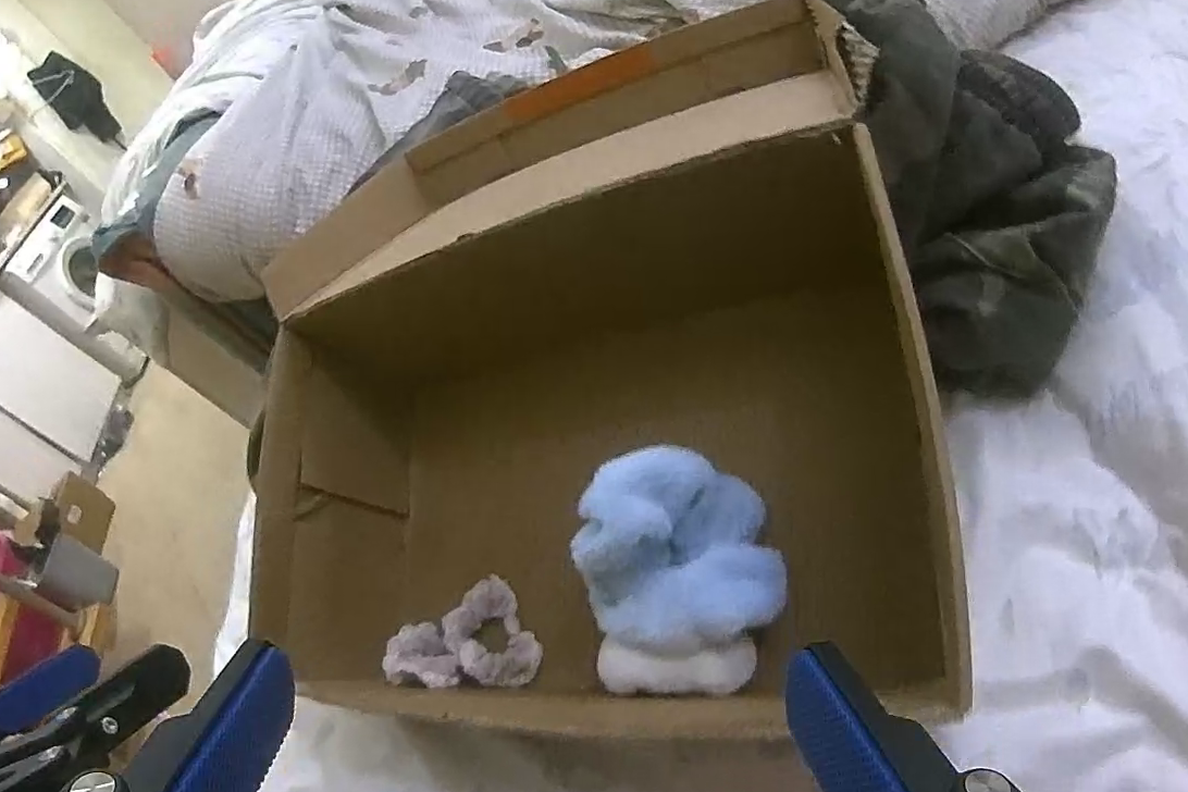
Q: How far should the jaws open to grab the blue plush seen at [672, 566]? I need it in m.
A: 0.075 m
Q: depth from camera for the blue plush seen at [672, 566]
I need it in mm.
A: 240 mm
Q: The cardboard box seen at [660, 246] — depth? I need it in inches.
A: 10.2 in
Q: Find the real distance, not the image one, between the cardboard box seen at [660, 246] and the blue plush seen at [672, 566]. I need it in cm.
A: 12.8 cm
